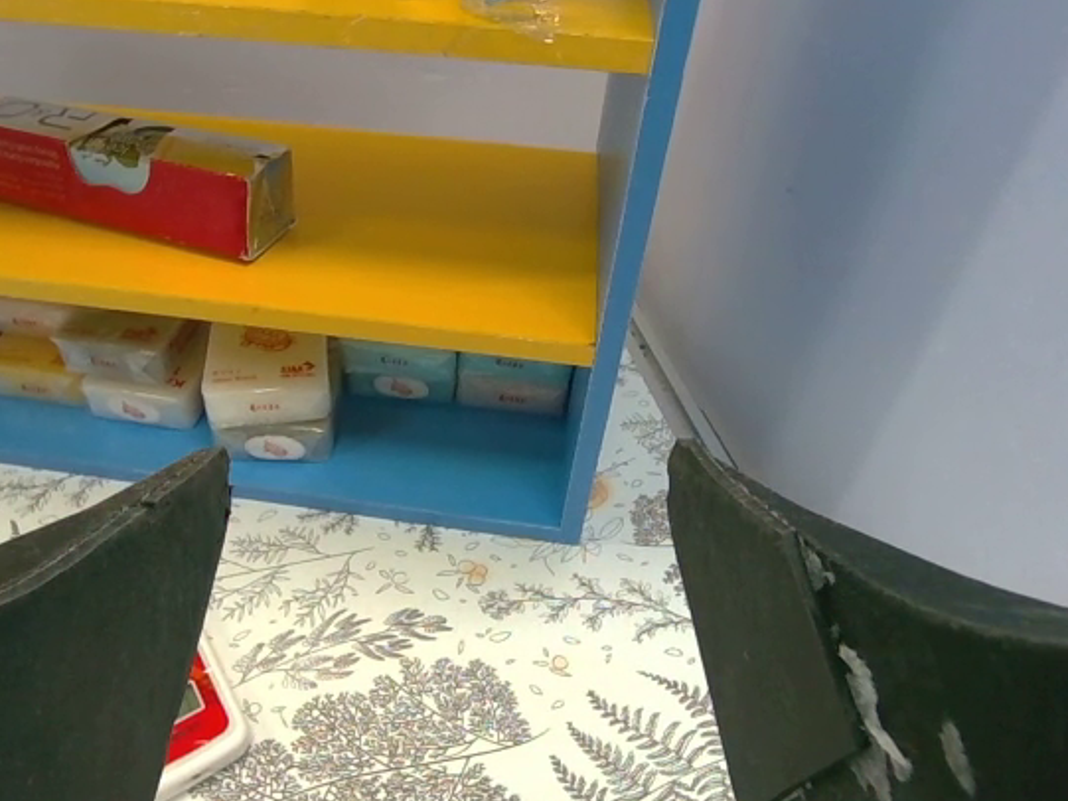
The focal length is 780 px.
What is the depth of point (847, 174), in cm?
40.2
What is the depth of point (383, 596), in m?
0.408
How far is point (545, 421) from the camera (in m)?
0.494
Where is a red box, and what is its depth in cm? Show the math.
Location: (202, 190)
Endpoints: (106, 226), (127, 117)
Size in the image = sqrt((127 - 106)^2 + (226 - 117)^2) = 111 px
Real size ≈ 5.7 cm
Distance = focal length * real size / size in the image = 780 * 5.7 / 111 = 40.1 cm
